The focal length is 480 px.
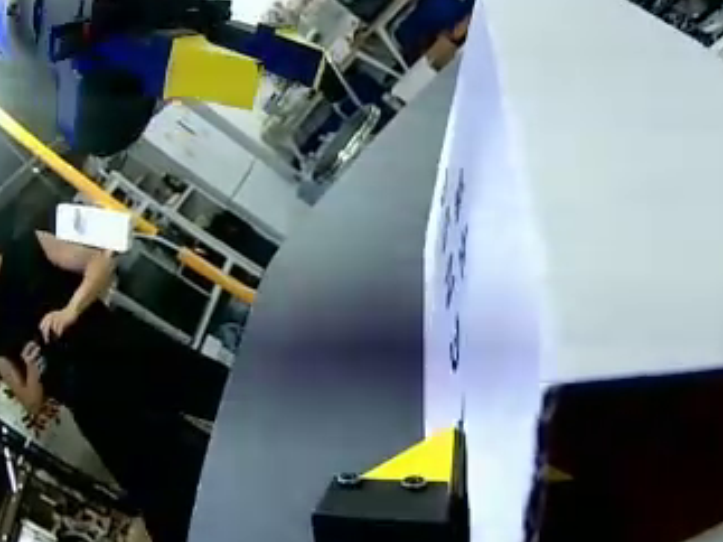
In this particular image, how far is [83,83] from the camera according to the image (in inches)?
8.53

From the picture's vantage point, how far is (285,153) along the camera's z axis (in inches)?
193.40

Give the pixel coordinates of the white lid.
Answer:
(650, 187)

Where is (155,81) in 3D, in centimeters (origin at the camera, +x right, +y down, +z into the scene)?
(-8.5, -7.2, 16.5)

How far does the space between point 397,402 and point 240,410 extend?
0.335m

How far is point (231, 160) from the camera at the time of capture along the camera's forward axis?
447.1 centimetres

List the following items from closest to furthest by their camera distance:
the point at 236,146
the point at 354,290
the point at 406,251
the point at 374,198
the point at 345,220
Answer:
the point at 406,251 → the point at 354,290 → the point at 374,198 → the point at 345,220 → the point at 236,146

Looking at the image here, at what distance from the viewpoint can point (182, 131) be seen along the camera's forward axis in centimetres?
424.6

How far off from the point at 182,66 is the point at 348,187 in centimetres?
51.9

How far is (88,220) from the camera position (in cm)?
109.0

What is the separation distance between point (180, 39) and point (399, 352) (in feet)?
0.713

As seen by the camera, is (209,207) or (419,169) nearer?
(419,169)

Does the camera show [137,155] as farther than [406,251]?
Yes

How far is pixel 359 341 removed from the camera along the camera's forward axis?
355mm

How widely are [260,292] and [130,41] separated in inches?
26.29

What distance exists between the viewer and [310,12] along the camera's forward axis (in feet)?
14.304

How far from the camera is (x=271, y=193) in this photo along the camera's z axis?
14.941 feet

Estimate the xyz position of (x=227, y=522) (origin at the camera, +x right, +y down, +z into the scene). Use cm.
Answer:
(-14.4, 24.2, 40.7)
